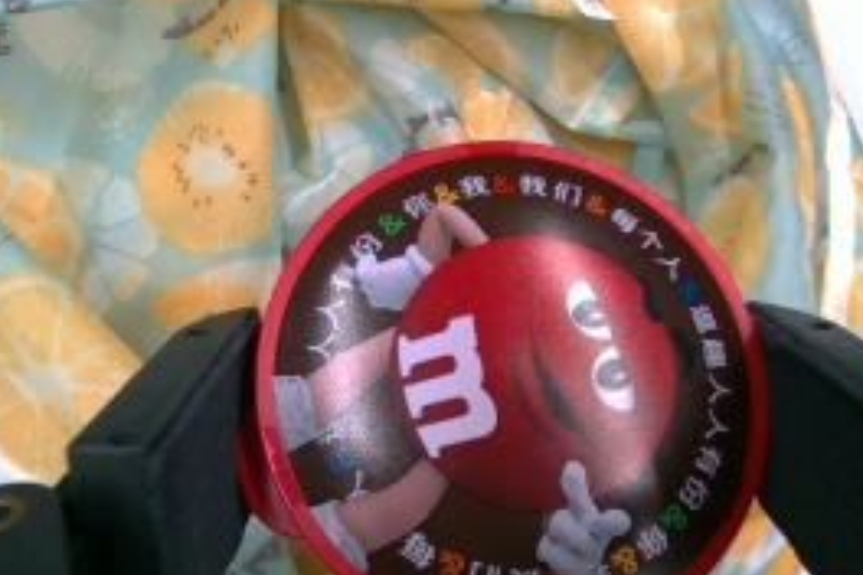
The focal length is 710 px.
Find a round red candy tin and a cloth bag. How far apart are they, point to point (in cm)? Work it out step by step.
Round red candy tin: pixel (511, 406), depth ≈ 8.8 cm
Cloth bag: pixel (125, 93), depth ≈ 20.0 cm
Offset in the image plane ≈ 12.1 cm
Depth offset = 20.0 - 8.8 = 11.2 cm
Total distance = √(offset in the image plane² + depth offset²) = √(12.1² + 11.2²) = 16.5 cm
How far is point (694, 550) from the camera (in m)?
0.086
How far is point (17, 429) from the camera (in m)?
0.153
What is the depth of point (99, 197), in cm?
19.6
